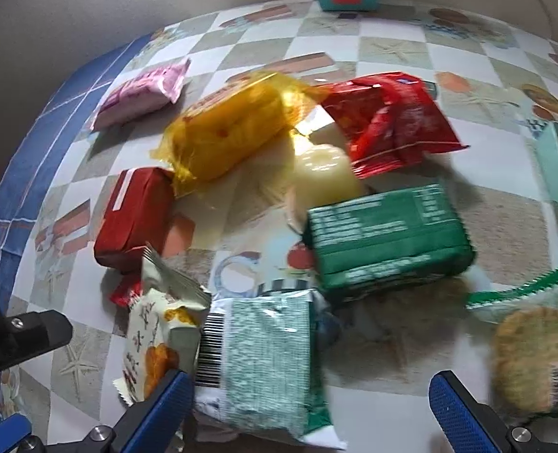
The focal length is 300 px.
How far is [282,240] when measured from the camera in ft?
0.569

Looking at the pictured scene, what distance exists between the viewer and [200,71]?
11.97 inches

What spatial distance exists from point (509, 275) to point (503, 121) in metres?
0.131

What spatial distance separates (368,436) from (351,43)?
0.332 metres

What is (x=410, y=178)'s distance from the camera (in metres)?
0.169

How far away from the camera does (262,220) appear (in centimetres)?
18.4

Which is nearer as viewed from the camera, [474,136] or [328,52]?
[474,136]

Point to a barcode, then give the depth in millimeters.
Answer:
(211, 350), 127 millimeters

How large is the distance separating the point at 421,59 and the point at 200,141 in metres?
0.214

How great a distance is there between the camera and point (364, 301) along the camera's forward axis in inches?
5.66

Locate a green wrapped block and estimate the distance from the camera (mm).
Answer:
(389, 235), 131 mm

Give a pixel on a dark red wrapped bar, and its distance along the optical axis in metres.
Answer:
(135,216), 0.175 metres

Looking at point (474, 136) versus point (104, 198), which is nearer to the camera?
point (474, 136)

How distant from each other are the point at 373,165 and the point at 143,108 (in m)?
0.228

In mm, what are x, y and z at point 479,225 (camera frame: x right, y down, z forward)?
(117, -6, 144)

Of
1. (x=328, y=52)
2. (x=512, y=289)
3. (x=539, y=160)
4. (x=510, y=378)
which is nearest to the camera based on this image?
(x=510, y=378)

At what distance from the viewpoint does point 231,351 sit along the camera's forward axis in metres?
0.125

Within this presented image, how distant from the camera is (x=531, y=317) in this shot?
95mm

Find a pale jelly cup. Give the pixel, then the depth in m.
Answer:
[327, 173], 0.144 m

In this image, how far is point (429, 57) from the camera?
225mm

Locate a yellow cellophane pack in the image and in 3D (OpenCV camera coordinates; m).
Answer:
(226,136), at (-0.033, -0.056, 0.173)

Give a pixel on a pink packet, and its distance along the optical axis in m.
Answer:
[144,92], 0.248 m

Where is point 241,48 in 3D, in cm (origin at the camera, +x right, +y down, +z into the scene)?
(-4.9, -21.8, 30.8)
